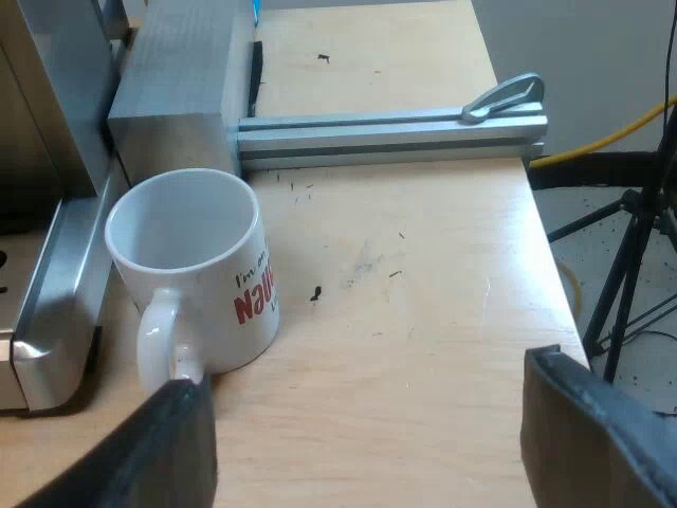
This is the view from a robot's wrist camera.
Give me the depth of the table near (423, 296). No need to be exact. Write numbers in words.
four hundred twenty-seven millimetres
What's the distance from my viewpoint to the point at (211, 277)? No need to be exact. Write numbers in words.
three hundred thirty-one millimetres
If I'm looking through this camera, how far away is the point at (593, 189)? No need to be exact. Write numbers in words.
one thousand six hundred sixty-six millimetres
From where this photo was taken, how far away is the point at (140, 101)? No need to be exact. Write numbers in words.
four hundred forty-seven millimetres
